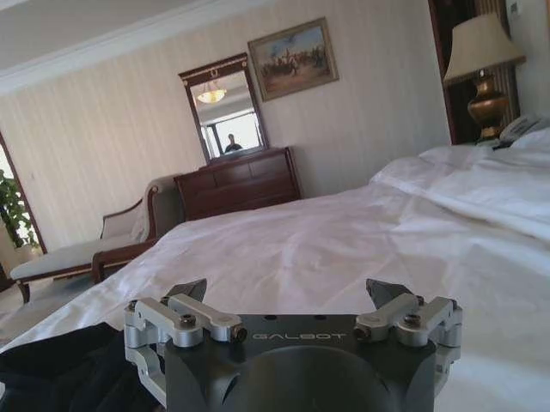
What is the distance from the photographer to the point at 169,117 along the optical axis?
3638 mm

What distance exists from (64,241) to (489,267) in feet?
15.112

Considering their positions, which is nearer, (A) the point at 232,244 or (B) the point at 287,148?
(A) the point at 232,244

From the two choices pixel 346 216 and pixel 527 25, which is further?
pixel 527 25

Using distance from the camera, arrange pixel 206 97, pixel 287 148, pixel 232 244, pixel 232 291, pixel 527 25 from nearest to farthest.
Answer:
pixel 232 291 < pixel 232 244 < pixel 527 25 < pixel 287 148 < pixel 206 97

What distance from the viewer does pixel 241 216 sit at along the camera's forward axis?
1.471 metres

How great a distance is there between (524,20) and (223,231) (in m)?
2.090

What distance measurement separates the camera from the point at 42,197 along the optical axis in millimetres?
4032

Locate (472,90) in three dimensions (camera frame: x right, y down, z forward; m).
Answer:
(1.793, -1.055, 2.972)

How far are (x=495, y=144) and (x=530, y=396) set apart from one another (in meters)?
1.901

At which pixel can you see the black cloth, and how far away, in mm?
(64,370), 454 mm

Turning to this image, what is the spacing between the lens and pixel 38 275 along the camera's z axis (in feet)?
11.167

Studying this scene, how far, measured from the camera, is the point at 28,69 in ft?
12.188

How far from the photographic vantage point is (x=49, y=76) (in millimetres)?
3719

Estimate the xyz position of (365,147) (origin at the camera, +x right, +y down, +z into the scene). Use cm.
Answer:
(96.7, -62.9, 343.7)

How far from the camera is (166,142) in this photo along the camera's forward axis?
3.699 metres

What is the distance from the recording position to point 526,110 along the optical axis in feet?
6.784

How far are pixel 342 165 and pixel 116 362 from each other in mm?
3304
